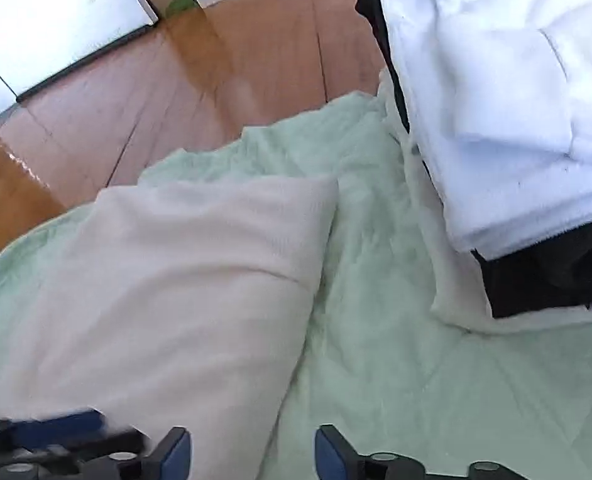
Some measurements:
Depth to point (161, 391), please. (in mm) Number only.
331
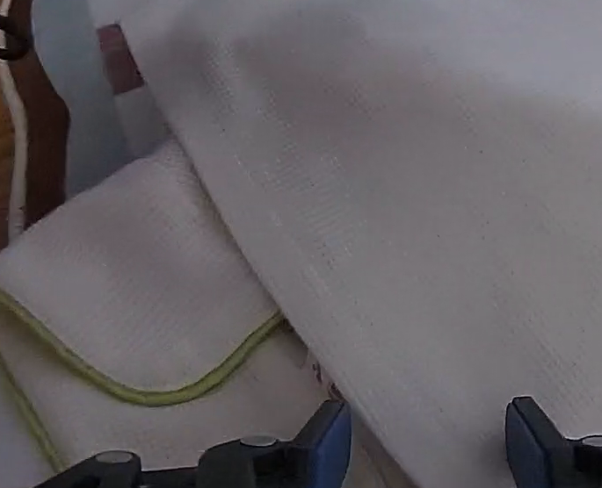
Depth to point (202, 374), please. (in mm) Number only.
198
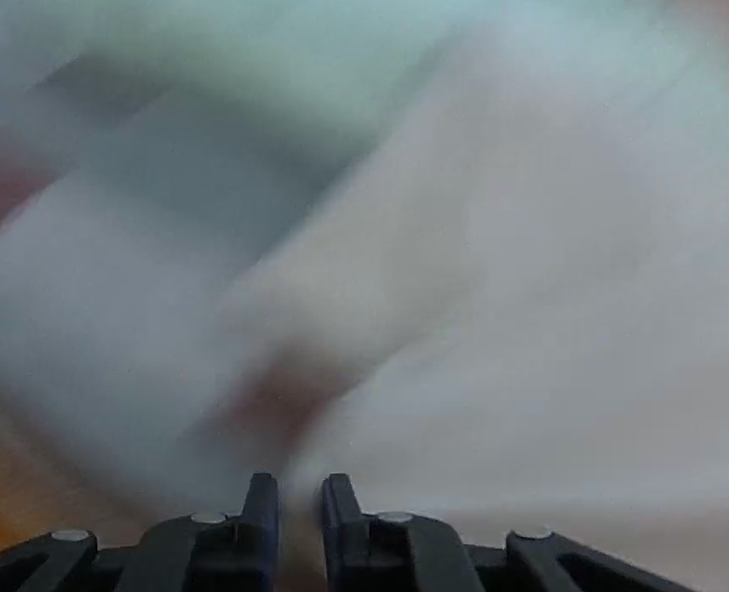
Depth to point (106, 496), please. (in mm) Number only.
211
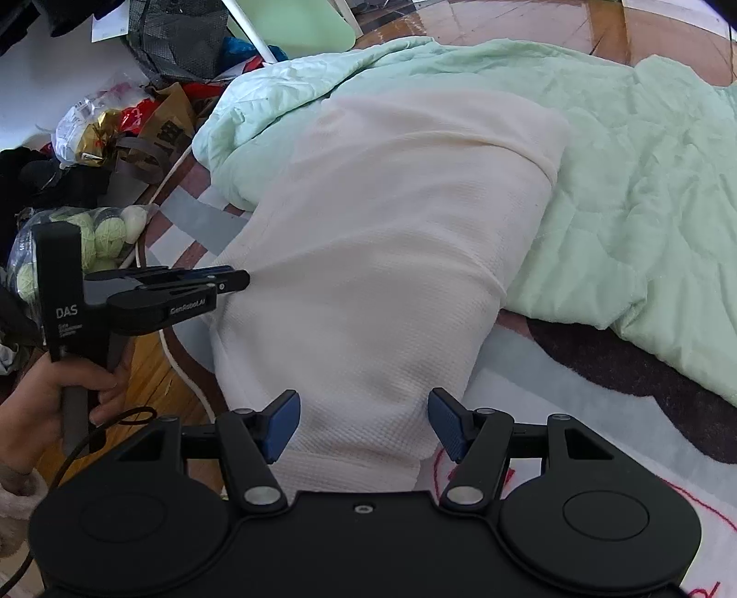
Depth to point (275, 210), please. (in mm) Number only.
334
